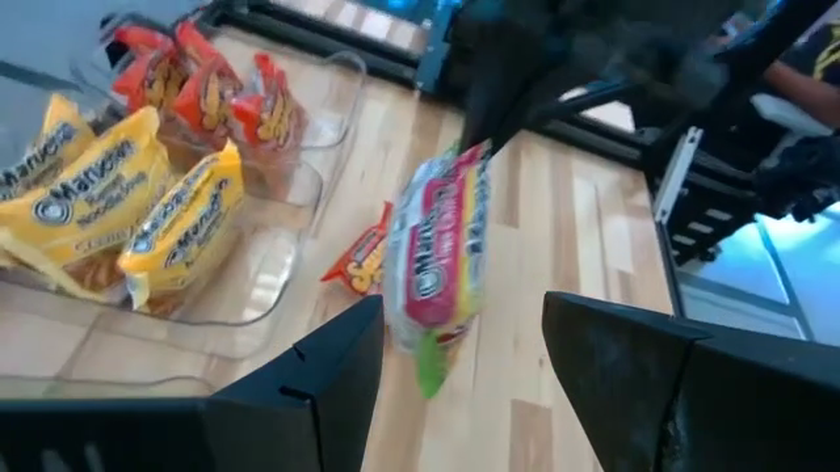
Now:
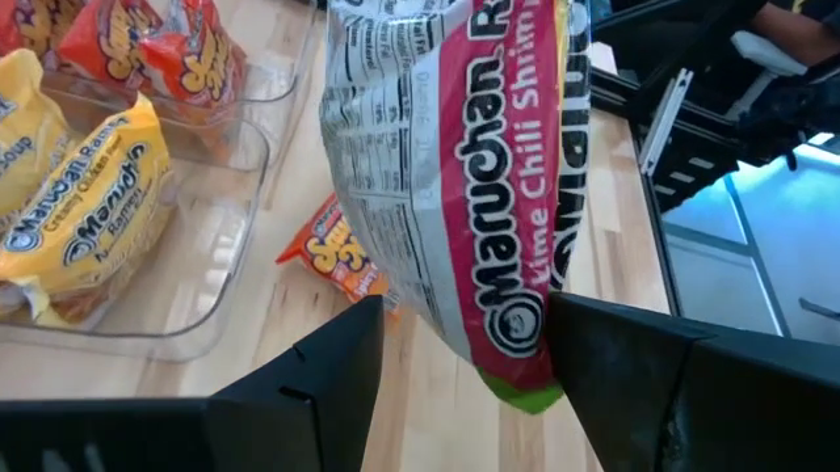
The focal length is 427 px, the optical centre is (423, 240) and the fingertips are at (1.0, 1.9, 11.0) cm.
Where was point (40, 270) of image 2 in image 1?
[149, 268]
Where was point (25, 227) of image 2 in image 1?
[144, 235]
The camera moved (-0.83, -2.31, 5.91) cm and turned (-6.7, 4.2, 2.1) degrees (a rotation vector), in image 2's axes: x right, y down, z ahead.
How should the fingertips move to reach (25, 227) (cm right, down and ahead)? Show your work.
Match in image 1: (144, 235)
Lens distortion: small
Corrected for the turn = (144, 235) rotated by (6.7, -4.2, -2.1) degrees = (94, 195)
Shift in x = 94 - 25 = 69 px
Pixels from centre = 94 - 423 = -329 px
Depth = (focal length * move right - pixels from centre * move ahead) / shift = (427 * (-0.83) - (-329) * 5.91) / 69 = (-354.41 - (-1944.39)) / 69 = 1589.98 / 69 = 23.0 cm
Right of the camera ≈ -21.8 cm
Down from the camera ≈ -0.7 cm
From the fingertips = (right, down, depth) - fingertips = (-21.8, -0.7, 23.0) - (1.0, 1.9, 11.0) = (-22.8, -2.6, 12.0) cm
Would closing now pinch that exact spot? no
